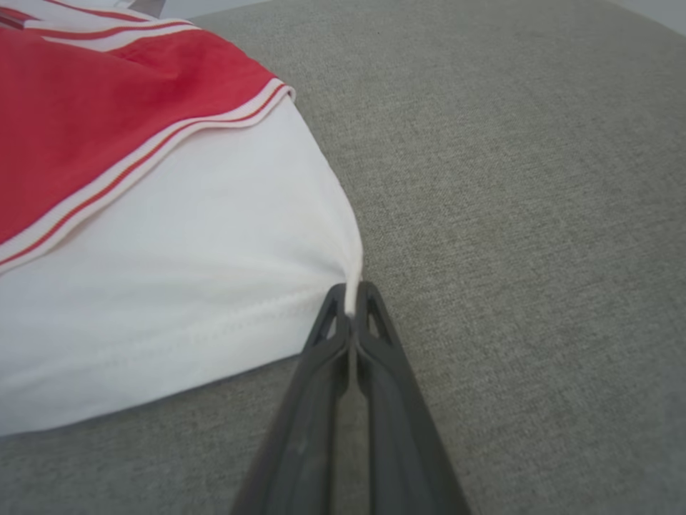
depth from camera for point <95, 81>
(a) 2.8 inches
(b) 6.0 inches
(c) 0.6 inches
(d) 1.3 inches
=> (b)
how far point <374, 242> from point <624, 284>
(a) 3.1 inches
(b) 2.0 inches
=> (a)
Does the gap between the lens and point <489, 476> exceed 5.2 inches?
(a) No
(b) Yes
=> (a)
